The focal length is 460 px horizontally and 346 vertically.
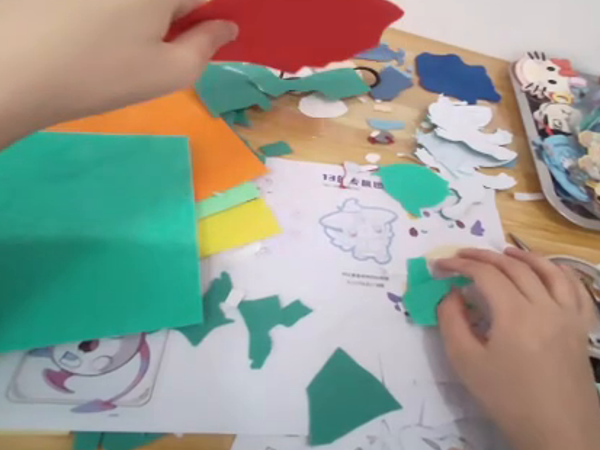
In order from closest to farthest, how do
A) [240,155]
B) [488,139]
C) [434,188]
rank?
[240,155]
[434,188]
[488,139]

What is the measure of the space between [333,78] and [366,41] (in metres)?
0.07

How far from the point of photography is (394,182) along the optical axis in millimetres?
345

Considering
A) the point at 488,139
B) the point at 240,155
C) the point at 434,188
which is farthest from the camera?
the point at 488,139

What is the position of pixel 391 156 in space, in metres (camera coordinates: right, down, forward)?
(0.074, -0.074, 0.358)

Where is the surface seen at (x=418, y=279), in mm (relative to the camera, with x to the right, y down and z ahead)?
(78, 45, 315)

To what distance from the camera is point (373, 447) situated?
0.27 meters

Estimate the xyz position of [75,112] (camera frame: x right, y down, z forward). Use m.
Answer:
(-0.074, -0.050, 0.146)

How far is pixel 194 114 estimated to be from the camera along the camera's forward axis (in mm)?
302

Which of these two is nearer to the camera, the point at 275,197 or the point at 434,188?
the point at 275,197

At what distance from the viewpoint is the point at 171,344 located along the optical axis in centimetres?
26.2

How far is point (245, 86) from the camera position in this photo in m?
0.32

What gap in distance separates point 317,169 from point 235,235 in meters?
0.09

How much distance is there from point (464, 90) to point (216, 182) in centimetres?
28.8

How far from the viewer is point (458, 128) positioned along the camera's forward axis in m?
0.38

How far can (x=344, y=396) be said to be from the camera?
27.3cm

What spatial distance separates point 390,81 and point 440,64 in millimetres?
82

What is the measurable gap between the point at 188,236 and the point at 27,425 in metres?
0.13

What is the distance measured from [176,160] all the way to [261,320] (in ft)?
0.44

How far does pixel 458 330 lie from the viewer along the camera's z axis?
280mm

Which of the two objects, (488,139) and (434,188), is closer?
(434,188)

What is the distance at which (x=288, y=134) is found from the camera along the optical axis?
343mm

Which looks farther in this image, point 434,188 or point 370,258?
point 434,188
